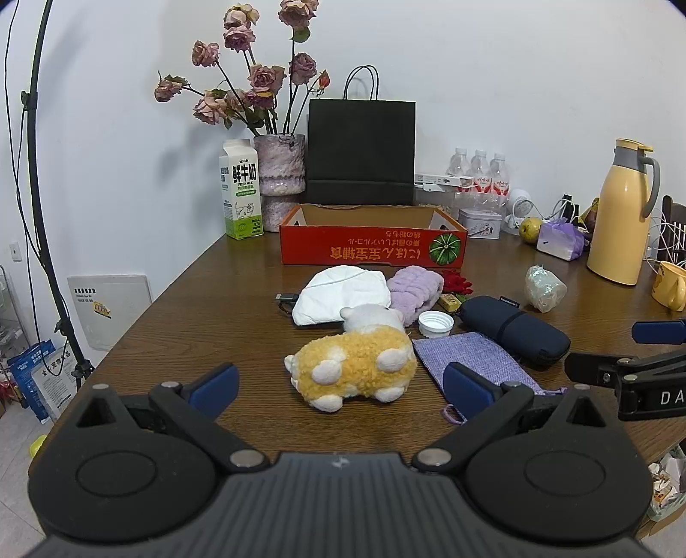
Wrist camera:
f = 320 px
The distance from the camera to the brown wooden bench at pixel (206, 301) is forty-three centimetres.
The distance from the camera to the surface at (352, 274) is thirty-eight centimetres.
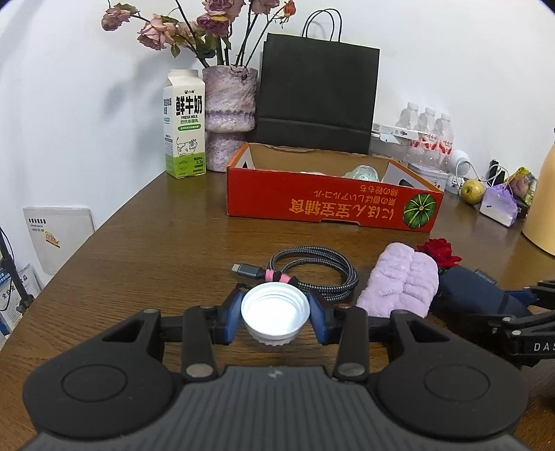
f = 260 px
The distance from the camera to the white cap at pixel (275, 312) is fourteen centimetres.
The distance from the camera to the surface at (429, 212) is thirty-five centimetres.
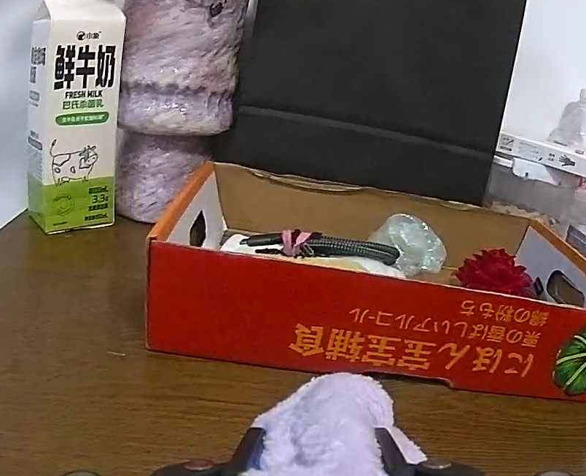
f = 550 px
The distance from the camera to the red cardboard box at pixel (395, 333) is thirty-one centimetres.
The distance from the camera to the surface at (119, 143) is fifty-three centimetres.
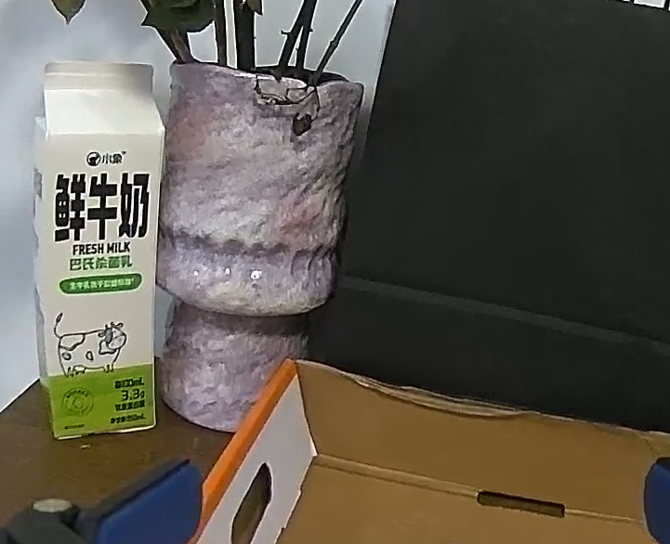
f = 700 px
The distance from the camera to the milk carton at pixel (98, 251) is thirty-nine centimetres.
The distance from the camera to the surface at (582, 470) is forty-one centimetres.
